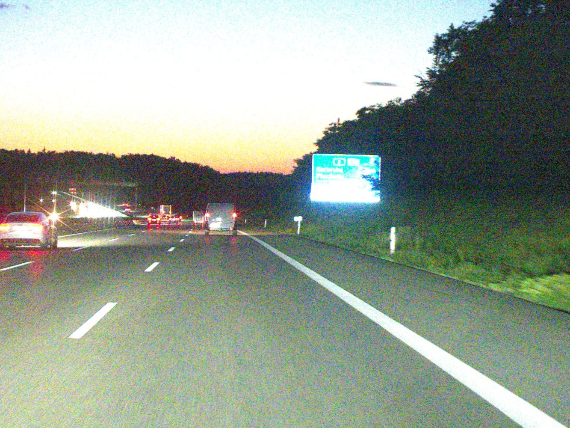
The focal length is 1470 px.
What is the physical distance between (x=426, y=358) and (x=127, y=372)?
3.25 m

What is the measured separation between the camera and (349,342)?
53.8 ft

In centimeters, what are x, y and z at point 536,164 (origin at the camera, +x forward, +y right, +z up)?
(5053, 863, 166)

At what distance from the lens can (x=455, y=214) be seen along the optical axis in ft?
223

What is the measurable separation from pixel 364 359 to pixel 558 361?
195 centimetres

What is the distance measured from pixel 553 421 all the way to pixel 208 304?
12333 mm

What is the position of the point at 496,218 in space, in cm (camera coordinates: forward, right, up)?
(5608, 806, -17)

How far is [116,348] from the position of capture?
608 inches

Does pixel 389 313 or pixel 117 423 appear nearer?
pixel 117 423

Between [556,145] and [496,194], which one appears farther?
[496,194]

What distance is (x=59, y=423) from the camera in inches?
399

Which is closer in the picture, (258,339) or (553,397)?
(553,397)

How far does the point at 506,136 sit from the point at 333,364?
3896 cm

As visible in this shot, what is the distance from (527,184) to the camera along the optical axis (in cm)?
5167

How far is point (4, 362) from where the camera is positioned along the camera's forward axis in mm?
13918

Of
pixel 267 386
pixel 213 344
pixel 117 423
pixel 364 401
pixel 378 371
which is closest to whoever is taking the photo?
pixel 117 423

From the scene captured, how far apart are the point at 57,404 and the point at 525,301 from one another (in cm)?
1447

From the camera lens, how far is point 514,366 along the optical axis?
14.1 m

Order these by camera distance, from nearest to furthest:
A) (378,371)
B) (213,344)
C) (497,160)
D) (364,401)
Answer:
(364,401)
(378,371)
(213,344)
(497,160)

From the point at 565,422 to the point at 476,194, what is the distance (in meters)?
48.7

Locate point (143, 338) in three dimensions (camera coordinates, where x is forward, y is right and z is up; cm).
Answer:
(1666, -162, -141)

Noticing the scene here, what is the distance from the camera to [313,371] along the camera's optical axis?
13.5 meters

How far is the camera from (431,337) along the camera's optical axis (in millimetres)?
17255
